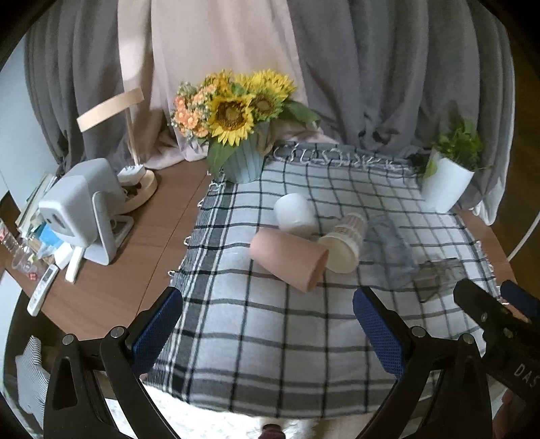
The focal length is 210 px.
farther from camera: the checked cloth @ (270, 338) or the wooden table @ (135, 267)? The wooden table
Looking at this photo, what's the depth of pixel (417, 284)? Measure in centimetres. 29.0 cm
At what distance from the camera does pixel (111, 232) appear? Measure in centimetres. 31.8 cm
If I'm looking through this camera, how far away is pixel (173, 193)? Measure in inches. 19.5 in
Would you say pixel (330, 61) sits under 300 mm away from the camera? No
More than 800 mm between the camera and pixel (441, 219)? No
